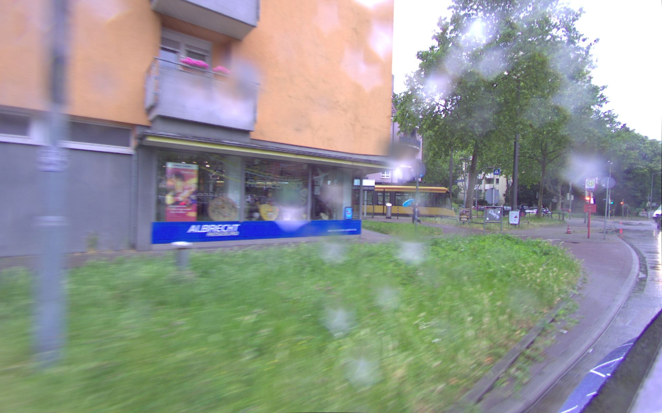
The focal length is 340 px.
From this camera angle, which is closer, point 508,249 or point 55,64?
point 55,64

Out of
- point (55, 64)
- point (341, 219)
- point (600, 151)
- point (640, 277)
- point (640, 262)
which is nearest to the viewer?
point (55, 64)

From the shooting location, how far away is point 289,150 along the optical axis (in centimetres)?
992

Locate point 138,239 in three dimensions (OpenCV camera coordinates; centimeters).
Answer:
(-467, 88, 847)

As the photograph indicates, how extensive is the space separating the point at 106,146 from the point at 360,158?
7.36 metres

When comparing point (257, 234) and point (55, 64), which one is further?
point (257, 234)

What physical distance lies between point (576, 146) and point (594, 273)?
33263 mm

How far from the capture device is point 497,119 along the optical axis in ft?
74.4

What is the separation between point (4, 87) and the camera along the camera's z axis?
7.07m

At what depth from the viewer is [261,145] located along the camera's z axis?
9456 mm

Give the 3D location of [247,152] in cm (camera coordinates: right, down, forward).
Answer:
(-224, -136, 971)

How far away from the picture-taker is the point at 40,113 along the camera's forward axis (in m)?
7.71

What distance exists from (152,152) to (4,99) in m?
2.88

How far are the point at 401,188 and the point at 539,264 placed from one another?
2449 centimetres

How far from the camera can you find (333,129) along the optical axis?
12.3 meters

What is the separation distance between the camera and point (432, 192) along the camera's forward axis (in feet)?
100

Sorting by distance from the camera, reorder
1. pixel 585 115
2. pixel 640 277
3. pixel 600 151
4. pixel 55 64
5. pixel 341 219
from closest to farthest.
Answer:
pixel 55 64 < pixel 640 277 < pixel 341 219 < pixel 600 151 < pixel 585 115

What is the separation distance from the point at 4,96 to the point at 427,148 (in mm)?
24327

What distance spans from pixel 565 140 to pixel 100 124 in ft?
121

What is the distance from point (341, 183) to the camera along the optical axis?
42.8 ft

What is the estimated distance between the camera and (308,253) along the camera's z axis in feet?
22.2

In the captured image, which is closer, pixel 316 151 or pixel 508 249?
pixel 508 249

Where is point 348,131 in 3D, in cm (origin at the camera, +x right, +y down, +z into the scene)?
(83, -255, 1275)
